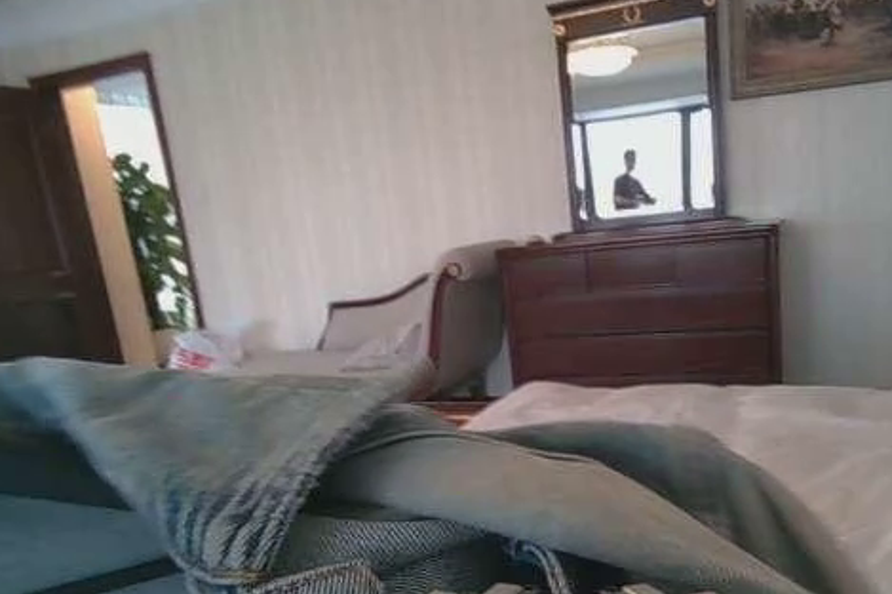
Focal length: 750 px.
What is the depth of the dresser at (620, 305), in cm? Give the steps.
Physical size ~ 112.0 cm
Endpoints: (506, 309), (778, 300)
Size in the image = sqrt((778 - 506)**2 + (309 - 300)**2) = 272 px
Depth = focal length * physical size / size in the image = 750 * 112.0 / 272 = 308.8 cm
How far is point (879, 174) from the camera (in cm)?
306.3
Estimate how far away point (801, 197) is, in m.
3.184
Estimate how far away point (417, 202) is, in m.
3.785
